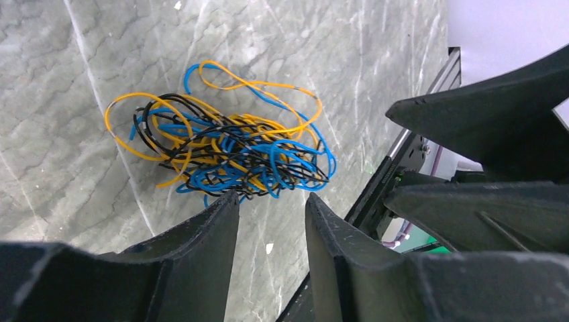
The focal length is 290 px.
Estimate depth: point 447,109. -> 0.18 meters
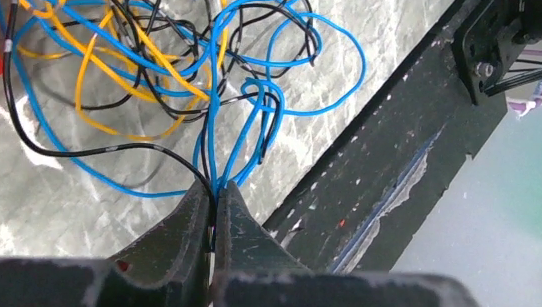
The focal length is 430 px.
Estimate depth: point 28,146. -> 0.15 meters
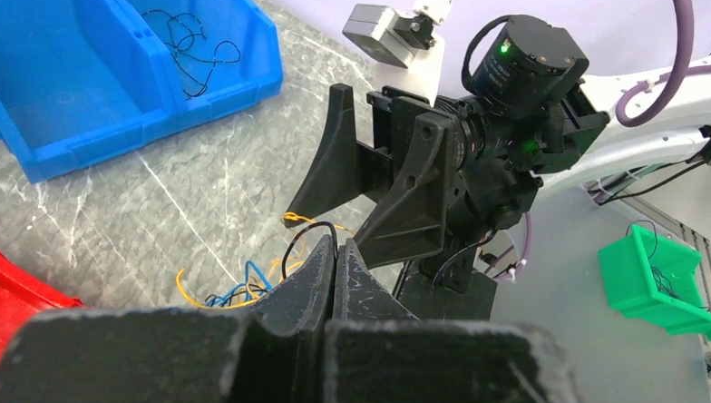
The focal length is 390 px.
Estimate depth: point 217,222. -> 0.45 meters
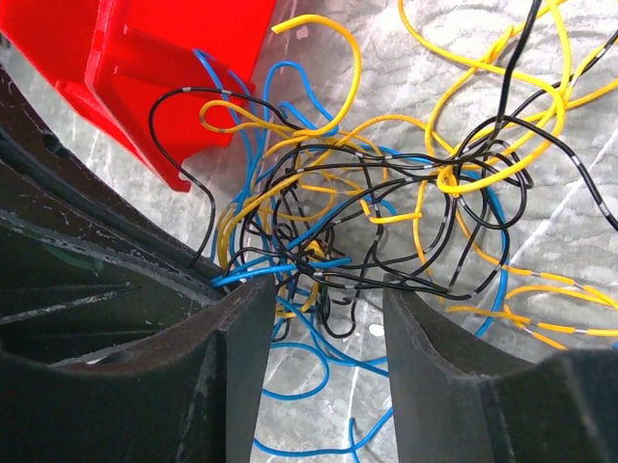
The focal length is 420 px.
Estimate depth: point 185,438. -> 0.07 meters
